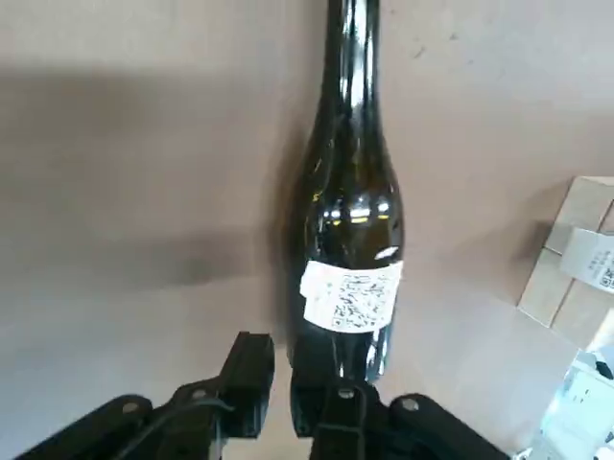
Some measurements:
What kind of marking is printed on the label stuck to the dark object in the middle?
A black code-like pattern on white
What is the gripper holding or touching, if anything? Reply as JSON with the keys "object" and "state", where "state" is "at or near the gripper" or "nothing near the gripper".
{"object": "dark glass bottle", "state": "at or near the gripper"}
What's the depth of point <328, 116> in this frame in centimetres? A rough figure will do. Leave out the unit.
22
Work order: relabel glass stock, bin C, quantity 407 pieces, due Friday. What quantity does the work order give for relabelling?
407 pieces
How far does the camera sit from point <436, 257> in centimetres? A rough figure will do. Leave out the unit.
40
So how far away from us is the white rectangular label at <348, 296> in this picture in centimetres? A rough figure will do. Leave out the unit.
24
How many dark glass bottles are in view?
There is one dark glass bottle in view.
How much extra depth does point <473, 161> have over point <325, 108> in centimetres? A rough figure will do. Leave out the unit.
14
